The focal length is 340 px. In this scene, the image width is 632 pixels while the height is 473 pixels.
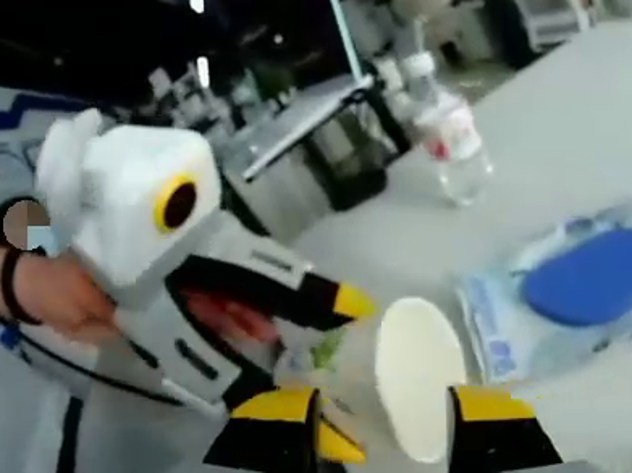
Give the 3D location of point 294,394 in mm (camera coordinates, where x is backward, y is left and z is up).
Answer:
(-97, 8, -48)

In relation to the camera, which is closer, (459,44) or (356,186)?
(356,186)

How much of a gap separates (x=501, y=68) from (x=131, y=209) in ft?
12.59

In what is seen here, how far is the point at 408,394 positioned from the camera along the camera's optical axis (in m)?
0.12

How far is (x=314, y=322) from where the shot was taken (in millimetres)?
188

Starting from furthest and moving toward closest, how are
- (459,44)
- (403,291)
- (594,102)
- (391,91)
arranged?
(459,44) → (391,91) → (594,102) → (403,291)

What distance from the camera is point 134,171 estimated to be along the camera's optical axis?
4.61 inches

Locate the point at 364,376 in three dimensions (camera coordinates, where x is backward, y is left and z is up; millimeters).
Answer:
(-120, -17, -53)

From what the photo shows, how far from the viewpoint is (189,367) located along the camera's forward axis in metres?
0.14

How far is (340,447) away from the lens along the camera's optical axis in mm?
129

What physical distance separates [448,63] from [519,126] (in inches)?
156.81

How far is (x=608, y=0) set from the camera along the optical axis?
2391 millimetres

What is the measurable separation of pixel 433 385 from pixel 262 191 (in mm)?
1729

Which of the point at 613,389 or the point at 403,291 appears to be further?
the point at 403,291

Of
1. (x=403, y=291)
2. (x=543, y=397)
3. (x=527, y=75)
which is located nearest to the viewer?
(x=543, y=397)

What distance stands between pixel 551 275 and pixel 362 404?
188 mm

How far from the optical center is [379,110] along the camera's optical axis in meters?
0.69

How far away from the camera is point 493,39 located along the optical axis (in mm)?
2886

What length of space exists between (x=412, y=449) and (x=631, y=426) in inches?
5.40

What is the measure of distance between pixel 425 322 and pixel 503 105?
1.753ft

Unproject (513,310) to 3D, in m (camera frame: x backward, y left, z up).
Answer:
(-0.218, -0.143, -0.056)

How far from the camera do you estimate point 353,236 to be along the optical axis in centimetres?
45.6

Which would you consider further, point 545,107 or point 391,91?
point 391,91
